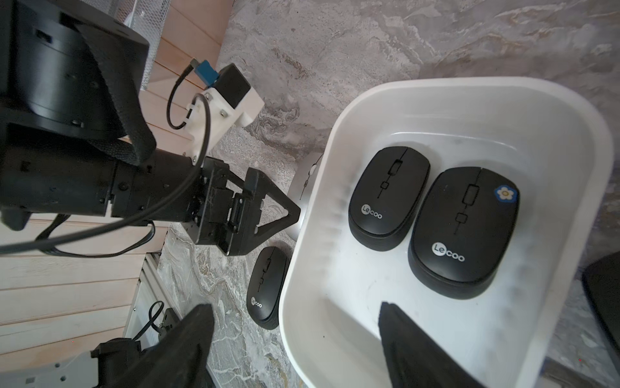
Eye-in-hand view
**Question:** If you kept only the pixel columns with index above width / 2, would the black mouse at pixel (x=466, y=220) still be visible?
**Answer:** yes

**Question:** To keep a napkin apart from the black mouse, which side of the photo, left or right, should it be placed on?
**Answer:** left

